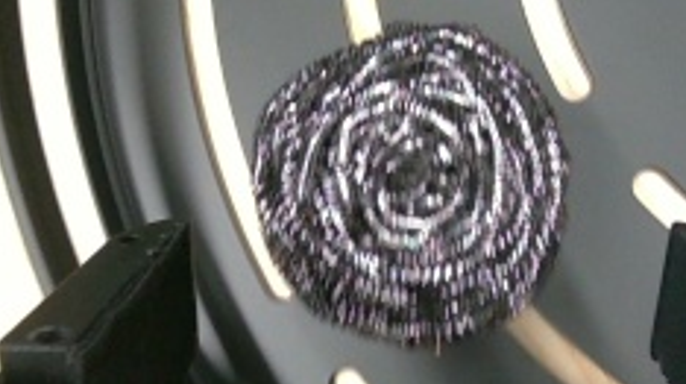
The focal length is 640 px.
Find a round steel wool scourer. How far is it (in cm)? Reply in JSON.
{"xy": [411, 159], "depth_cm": 10.7}
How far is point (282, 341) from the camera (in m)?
0.15
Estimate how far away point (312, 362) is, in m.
0.15
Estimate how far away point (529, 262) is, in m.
0.11
